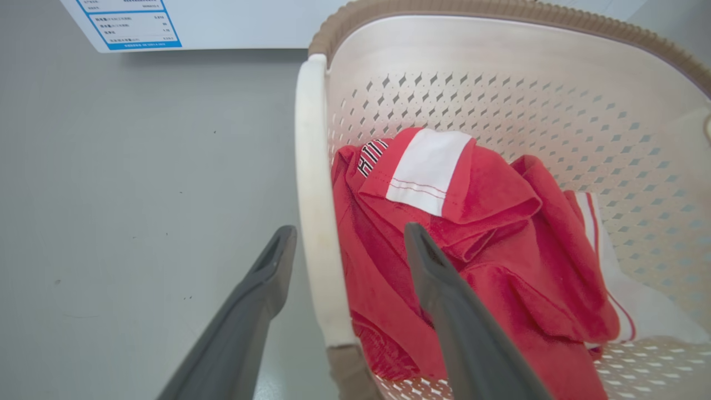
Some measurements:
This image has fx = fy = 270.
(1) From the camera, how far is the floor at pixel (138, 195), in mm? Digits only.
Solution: 240
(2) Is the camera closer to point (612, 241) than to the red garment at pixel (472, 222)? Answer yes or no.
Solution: No.
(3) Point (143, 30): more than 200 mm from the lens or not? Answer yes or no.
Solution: Yes.
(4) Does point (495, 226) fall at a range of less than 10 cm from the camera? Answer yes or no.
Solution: No.
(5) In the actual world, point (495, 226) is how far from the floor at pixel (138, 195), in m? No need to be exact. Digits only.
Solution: 0.29
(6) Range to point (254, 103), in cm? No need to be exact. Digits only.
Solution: 29
